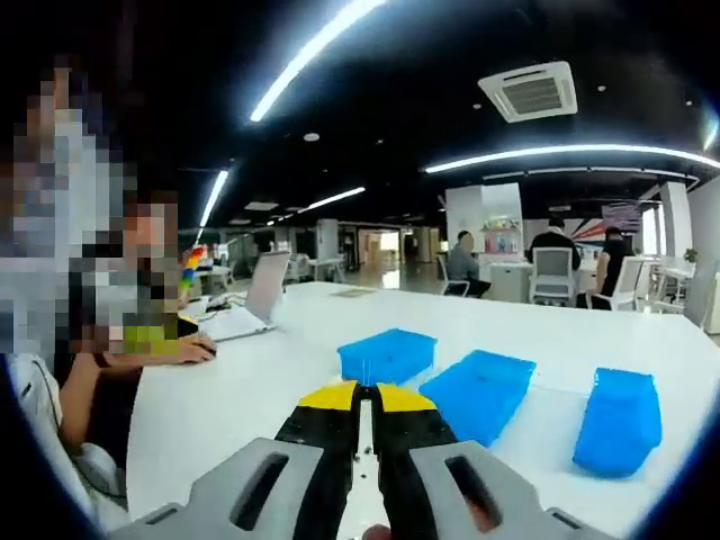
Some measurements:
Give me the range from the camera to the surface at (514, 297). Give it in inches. 102.2
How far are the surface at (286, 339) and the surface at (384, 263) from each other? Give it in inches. 168.7
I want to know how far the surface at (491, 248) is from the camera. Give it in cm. 354.5
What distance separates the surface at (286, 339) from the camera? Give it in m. 0.621
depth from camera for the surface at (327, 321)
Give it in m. 0.790
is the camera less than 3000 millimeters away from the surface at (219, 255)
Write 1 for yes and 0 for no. 0
